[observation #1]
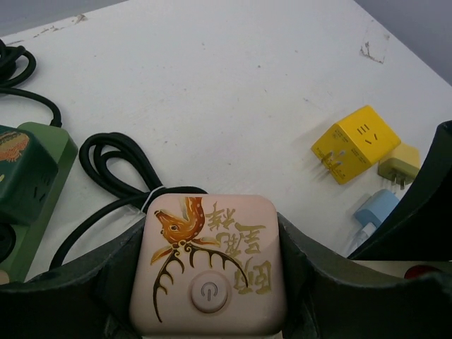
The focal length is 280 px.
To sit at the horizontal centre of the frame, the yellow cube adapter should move left.
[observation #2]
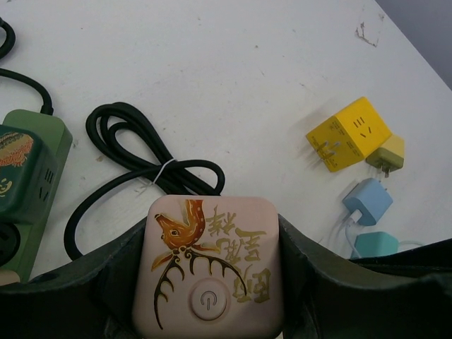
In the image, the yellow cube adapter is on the right.
